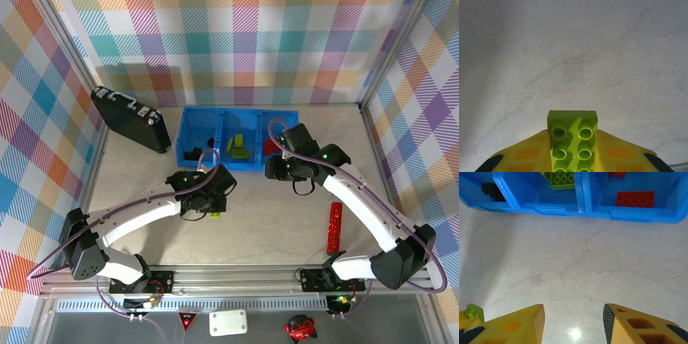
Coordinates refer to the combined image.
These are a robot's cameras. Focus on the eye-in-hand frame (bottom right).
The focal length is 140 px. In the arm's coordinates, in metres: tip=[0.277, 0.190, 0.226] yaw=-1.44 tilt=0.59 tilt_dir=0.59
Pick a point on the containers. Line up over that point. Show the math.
Containers: at (552, 209)
Spot straight below the gripper: (602, 281)
Error right in the image ≈ -0.088 m
Error up in the image ≈ 0.143 m
Image right, in the arm's axes = (cos(yaw), sin(yaw)) = (cos(-1.44), sin(-1.44)) = (0.130, -0.991)
Image up, in the arm's axes = (-sin(yaw), cos(yaw)) = (0.991, 0.130)
Move = error right × image right + error up × image up = -0.088 × (0.130, -0.991) + 0.143 × (0.991, 0.130) = (0.130, 0.106) m
Goal = tip + move = (0.277, 0.190) + (0.130, 0.106) = (0.407, 0.296) m
Length of the move = √(0.130² + 0.106²) = 0.168 m
Already lined up (within 0.02 m)? 0.168 ≥ 0.02, so no
